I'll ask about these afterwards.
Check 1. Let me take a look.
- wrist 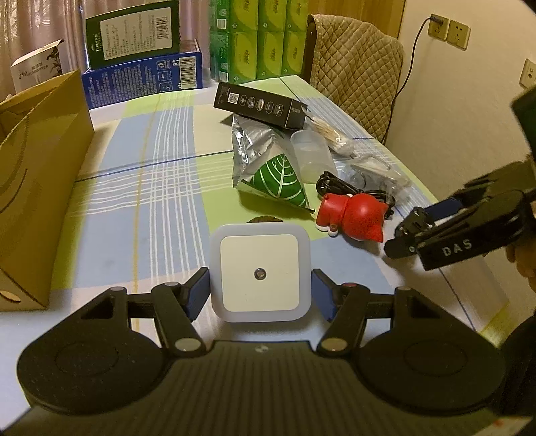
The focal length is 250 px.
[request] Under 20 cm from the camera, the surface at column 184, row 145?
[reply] no
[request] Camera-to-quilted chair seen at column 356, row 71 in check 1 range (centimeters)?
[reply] 70.4 cm
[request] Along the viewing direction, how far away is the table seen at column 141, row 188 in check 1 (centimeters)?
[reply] 28.0 cm
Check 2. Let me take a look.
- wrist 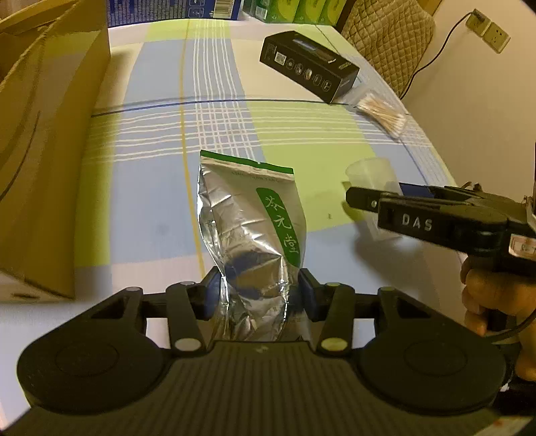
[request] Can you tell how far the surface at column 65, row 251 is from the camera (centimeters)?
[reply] 13.9 cm
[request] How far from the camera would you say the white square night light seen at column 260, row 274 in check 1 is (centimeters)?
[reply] 14.6 cm
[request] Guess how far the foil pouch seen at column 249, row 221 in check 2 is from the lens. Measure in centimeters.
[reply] 14.2 cm
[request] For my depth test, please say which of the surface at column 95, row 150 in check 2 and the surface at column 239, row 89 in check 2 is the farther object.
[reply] the surface at column 239, row 89 in check 2
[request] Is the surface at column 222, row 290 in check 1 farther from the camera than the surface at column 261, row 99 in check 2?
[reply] no
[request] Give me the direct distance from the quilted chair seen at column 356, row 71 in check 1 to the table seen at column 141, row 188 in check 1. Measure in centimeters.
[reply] 77.1 cm
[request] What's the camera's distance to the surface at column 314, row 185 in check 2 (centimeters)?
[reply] 23.9 cm
